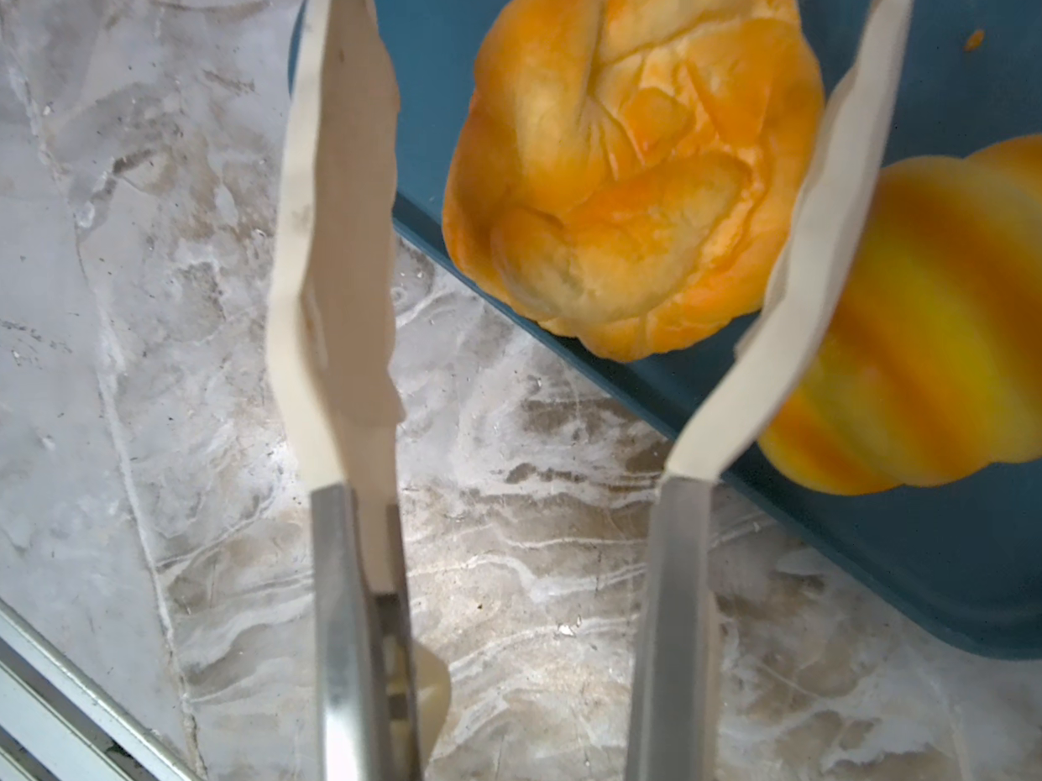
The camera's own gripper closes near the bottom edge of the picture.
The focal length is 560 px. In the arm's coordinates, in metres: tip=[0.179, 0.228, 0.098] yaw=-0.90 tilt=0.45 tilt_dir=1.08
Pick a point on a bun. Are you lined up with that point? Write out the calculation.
Bun: at (645, 107)
Spot straight below the gripper: (573, 602)
Error right in the picture ≈ 0.019 m
Error up in the picture ≈ 0.115 m
Picture right, in the arm's axes = (cos(yaw), sin(yaw)) = (cos(-0.90), sin(-0.90)) = (0.622, -0.783)
Picture up, in the arm's axes = (-sin(yaw), cos(yaw)) = (0.783, 0.622)
Move = error right × picture right + error up × picture up = 0.019 × (0.622, -0.783) + 0.115 × (0.783, 0.622) = (0.102, 0.057) m
New position = tip + move = (0.179, 0.228) + (0.102, 0.057) = (0.281, 0.285) m
Length of the move = √(0.102² + 0.057²) = 0.117 m
Lined up (within 0.02 m)? 0.117 ≥ 0.02, so no
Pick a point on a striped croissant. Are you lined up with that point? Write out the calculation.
Striped croissant: at (1020, 275)
Spot straight below the gripper: (573, 602)
Error right in the picture ≈ 0.086 m
Error up in the picture ≈ 0.080 m
Picture right, in the arm's axes = (cos(yaw), sin(yaw)) = (cos(-0.90), sin(-0.90)) = (0.622, -0.783)
Picture up, in the arm's axes = (-sin(yaw), cos(yaw)) = (0.783, 0.622)
Move = error right × picture right + error up × picture up = 0.086 × (0.622, -0.783) + 0.080 × (0.783, 0.622) = (0.116, -0.018) m
New position = tip + move = (0.179, 0.228) + (0.116, -0.018) = (0.295, 0.210) m
Length of the move = √(0.116² + (-0.018)²) = 0.117 m
Lined up (within 0.02 m)? 0.117 ≥ 0.02, so no
